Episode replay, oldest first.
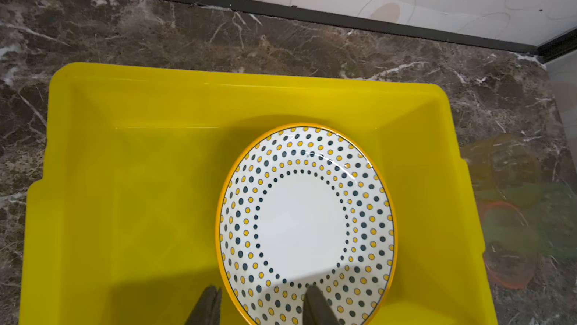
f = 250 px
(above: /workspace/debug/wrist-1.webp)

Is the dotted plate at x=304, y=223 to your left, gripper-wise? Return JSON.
{"answer": false}
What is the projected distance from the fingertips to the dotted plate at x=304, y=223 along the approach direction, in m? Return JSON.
{"answer_m": 0.154}
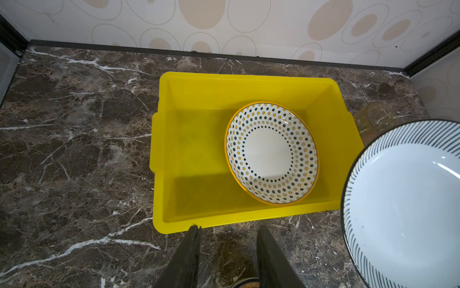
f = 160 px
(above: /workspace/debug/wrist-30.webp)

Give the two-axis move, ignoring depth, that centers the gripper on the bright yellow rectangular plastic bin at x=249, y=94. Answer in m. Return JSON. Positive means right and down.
{"right_m": 0.051, "down_m": -0.020}
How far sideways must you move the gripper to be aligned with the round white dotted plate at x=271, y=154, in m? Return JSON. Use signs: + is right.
{"right_m": 0.098}
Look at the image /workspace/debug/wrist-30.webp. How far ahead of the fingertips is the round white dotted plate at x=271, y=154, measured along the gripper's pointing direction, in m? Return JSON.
{"answer_m": 0.238}
